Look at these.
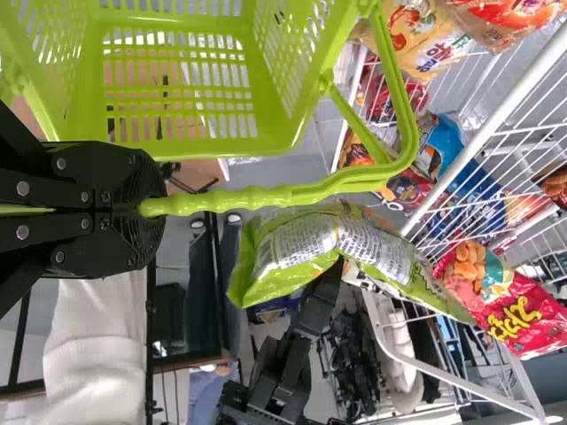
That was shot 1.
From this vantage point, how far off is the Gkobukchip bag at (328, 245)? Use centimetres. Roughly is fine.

That's 29 cm.

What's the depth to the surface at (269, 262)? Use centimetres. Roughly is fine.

Approximately 29 cm.

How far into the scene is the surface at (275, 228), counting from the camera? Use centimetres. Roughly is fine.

I'd say 31 cm.

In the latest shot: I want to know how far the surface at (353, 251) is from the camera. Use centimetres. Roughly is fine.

Maybe 29 cm.

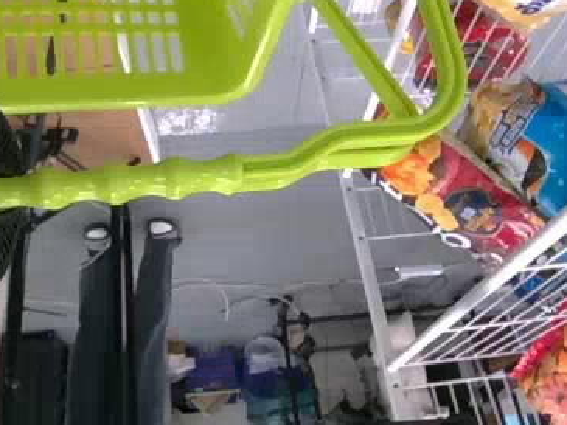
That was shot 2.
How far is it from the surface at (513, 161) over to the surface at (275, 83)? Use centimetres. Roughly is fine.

Straight line: 118 cm.

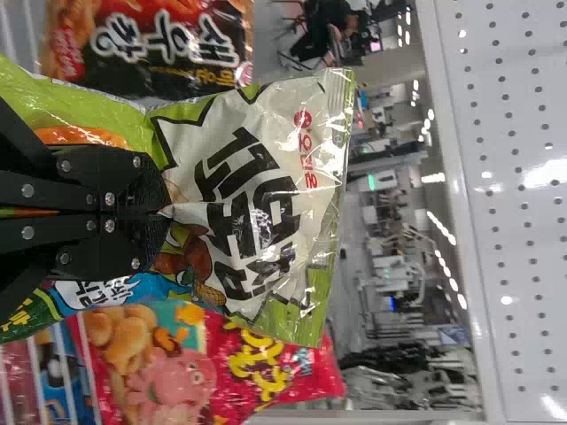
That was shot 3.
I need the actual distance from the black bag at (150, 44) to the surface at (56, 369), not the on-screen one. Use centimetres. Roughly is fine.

About 36 cm.

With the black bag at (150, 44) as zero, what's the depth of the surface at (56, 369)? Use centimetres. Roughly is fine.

Roughly 6 cm farther from the camera.

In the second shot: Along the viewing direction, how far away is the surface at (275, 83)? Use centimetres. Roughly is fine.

About 179 cm.

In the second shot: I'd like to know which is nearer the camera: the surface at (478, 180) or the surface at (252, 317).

The surface at (478, 180), by the look of it.

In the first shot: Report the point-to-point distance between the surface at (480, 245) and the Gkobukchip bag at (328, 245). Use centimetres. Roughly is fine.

Estimated: 47 cm.

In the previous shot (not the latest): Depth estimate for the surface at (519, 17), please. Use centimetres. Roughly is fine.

The depth is 55 cm.

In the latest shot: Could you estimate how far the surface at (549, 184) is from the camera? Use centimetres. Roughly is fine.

I'd say 29 cm.

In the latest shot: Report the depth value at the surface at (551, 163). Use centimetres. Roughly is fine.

It's 29 cm away.

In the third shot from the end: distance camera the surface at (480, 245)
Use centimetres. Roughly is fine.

I'd say 62 cm.

